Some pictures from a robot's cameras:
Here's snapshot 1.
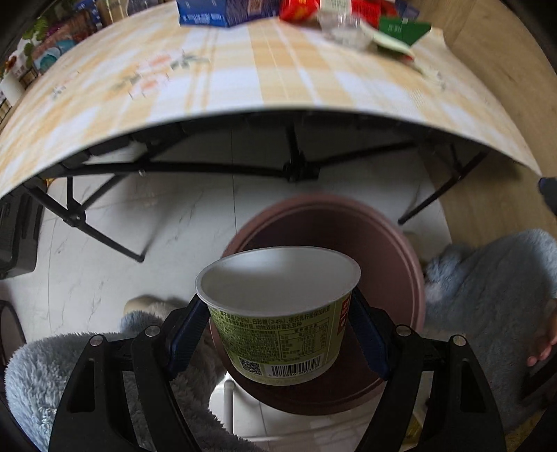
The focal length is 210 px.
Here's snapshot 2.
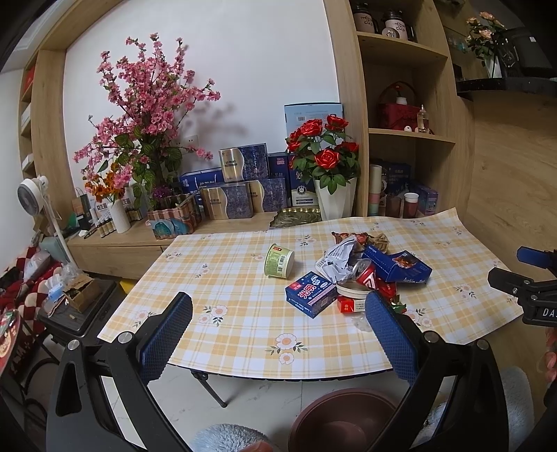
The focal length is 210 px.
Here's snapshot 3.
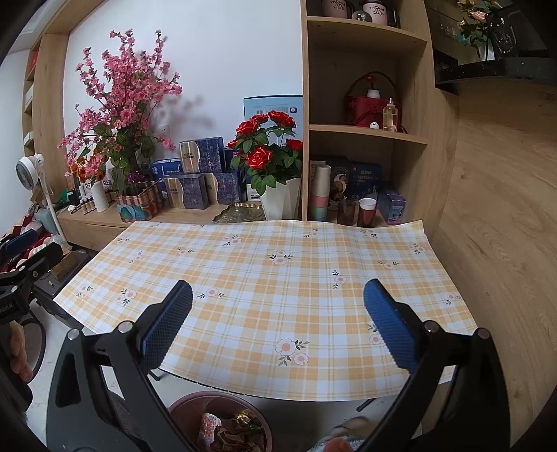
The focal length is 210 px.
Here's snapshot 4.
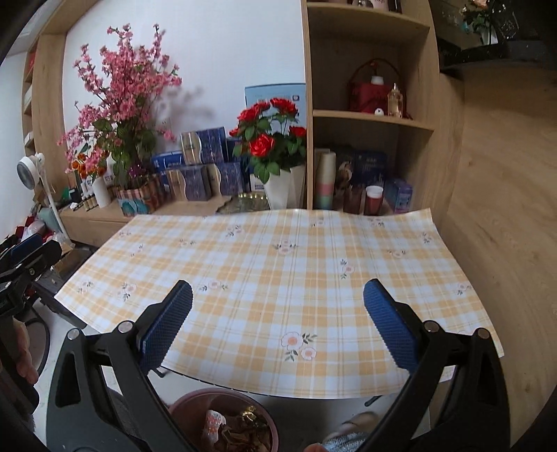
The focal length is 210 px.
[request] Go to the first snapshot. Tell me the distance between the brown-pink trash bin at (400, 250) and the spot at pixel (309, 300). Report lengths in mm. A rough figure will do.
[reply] 222
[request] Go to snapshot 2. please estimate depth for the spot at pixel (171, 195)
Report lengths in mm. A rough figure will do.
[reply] 1051
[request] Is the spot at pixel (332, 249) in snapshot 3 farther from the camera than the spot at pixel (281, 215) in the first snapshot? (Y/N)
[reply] Y
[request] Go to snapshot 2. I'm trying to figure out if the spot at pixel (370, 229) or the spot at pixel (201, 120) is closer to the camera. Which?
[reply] spot at pixel (370, 229)
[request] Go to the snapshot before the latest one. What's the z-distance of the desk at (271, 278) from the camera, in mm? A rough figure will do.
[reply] 535
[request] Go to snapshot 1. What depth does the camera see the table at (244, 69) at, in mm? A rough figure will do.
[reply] 98
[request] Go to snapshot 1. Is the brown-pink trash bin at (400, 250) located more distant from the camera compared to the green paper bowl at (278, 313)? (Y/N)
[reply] Y
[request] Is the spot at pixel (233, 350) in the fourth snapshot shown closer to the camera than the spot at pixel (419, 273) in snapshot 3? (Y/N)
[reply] Y
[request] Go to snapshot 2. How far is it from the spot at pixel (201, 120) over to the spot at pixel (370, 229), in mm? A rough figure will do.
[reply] 995
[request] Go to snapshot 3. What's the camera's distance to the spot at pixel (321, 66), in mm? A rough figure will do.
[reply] 753
